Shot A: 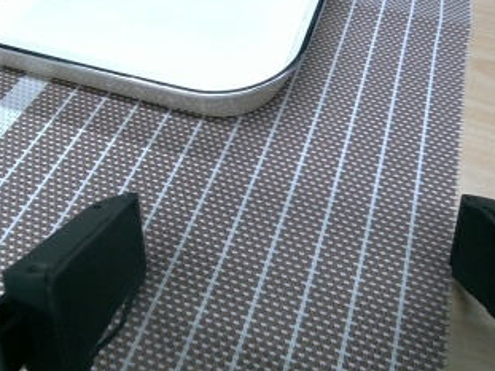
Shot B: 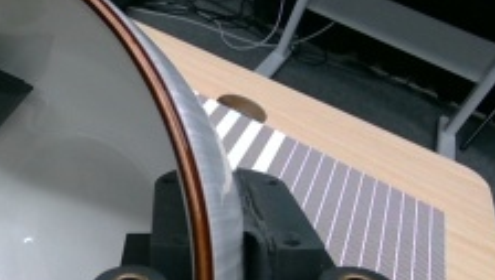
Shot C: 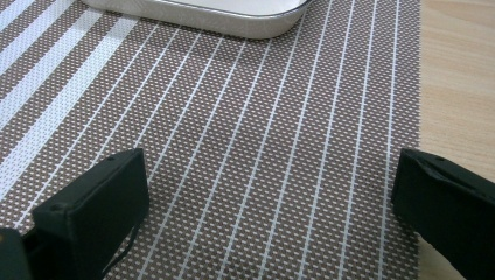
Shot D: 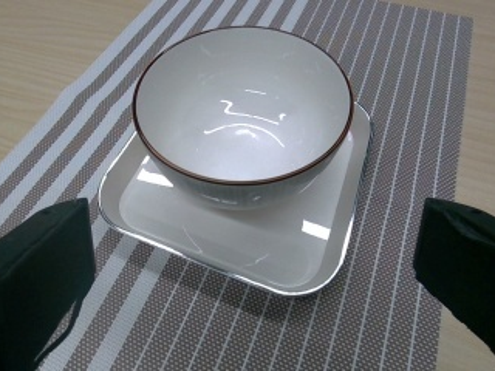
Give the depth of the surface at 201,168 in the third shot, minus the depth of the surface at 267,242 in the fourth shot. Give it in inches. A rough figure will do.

-4 inches.

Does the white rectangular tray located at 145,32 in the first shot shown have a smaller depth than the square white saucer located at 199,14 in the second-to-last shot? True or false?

False.

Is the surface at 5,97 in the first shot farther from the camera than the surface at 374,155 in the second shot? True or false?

False.

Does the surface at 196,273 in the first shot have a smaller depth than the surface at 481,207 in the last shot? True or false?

True.

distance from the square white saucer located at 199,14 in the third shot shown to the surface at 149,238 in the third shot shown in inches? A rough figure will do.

Roughly 4 inches.

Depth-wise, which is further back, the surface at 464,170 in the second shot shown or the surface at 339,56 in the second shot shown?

The surface at 339,56 in the second shot shown.

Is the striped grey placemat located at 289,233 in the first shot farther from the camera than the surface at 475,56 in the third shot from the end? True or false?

False.

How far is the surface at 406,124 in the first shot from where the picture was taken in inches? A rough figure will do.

Roughly 5 inches.

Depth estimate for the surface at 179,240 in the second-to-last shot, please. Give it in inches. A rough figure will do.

Roughly 4 inches.

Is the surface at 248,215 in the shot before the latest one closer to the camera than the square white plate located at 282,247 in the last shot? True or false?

True.

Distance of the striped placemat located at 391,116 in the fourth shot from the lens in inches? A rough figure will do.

Roughly 10 inches.

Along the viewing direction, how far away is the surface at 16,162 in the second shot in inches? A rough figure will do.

Roughly 5 inches.

